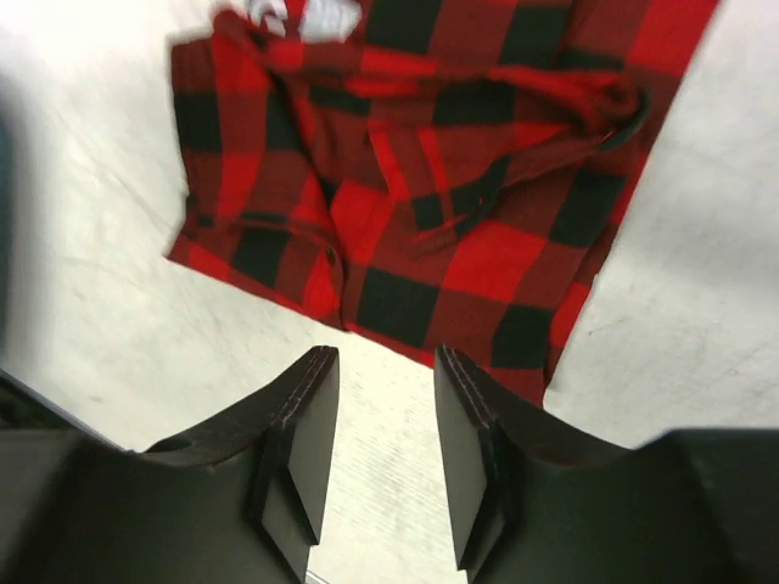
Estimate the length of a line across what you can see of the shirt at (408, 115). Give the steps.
Actual size ≈ 26.1 cm
Edges: (209, 35), (628, 205)
Size in pixels = √((628 − 209)² + (205 − 35)²) = 452 px
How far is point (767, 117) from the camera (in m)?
0.231
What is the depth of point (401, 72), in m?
0.234
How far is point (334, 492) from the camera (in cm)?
38.1
